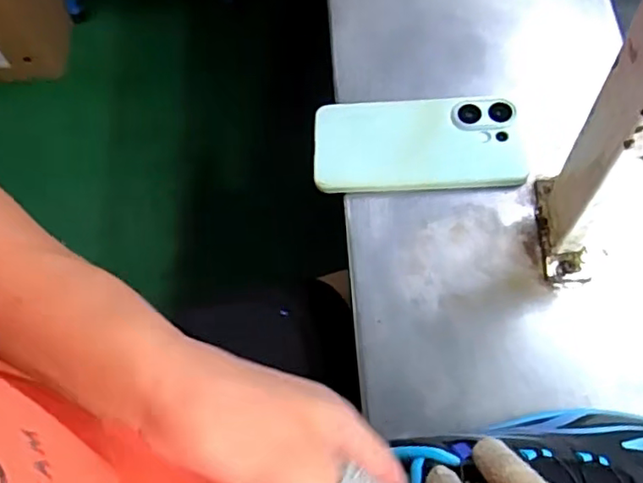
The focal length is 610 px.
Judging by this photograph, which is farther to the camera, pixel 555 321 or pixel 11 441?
pixel 555 321

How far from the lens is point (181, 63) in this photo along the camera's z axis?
159.5cm

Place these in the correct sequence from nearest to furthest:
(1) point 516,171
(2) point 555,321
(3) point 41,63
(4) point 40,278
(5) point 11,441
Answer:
(5) point 11,441 → (4) point 40,278 → (2) point 555,321 → (1) point 516,171 → (3) point 41,63

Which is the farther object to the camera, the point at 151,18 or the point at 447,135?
the point at 151,18

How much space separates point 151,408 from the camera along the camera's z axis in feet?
0.752

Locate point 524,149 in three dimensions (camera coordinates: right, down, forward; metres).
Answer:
(0.154, -0.070, 0.458)

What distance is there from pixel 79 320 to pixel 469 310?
10.54 inches

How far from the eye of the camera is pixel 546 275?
1.390 ft

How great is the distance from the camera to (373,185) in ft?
1.538

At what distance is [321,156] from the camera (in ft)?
1.561

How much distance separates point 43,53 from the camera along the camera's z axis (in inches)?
55.30

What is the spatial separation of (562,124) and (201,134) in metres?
1.283

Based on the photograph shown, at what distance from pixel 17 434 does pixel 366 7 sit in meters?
0.462

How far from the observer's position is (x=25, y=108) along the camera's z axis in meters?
1.691

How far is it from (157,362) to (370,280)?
23.0 cm

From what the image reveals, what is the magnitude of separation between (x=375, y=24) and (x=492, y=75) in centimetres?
11.8

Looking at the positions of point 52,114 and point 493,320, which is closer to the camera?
point 493,320

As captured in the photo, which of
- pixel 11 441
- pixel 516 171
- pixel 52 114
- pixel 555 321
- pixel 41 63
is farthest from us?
pixel 52 114

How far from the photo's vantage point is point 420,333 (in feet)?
1.375

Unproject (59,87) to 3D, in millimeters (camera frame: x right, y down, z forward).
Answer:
(-695, -409, 1658)

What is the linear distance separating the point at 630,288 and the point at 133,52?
1483 millimetres

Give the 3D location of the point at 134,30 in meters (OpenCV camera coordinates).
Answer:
(-0.477, -0.537, 1.589)

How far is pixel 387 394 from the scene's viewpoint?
400mm
